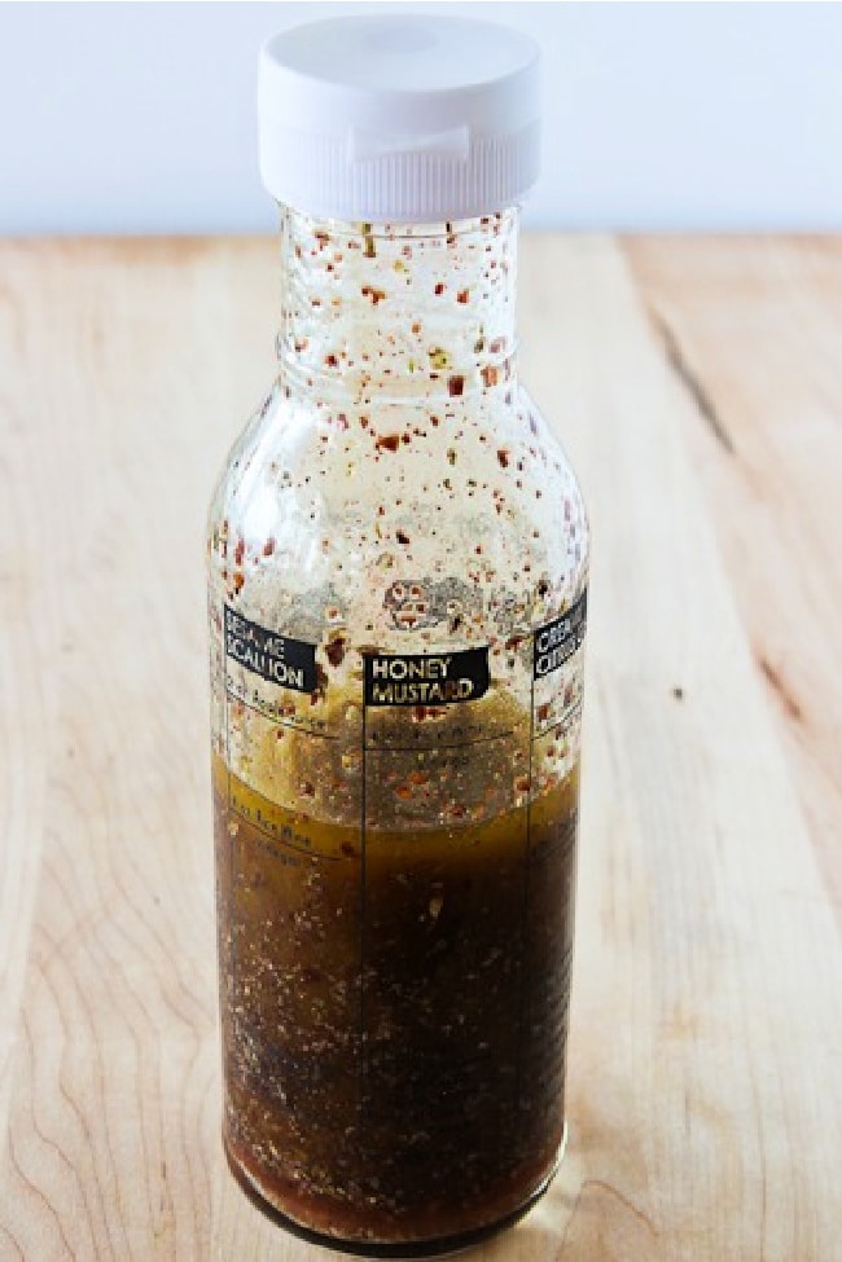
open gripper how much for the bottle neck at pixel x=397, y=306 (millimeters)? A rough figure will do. A gripper closing on the bottle neck at pixel x=397, y=306 needs an opening of about 37 mm.
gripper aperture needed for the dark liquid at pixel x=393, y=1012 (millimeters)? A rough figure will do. The estimated width of the dark liquid at pixel x=393, y=1012 is 60 mm.
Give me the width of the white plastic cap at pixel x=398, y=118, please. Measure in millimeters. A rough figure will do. The estimated width of the white plastic cap at pixel x=398, y=118 is 43 mm.
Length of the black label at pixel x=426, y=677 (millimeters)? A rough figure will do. The estimate for the length of the black label at pixel x=426, y=677 is 20 mm.
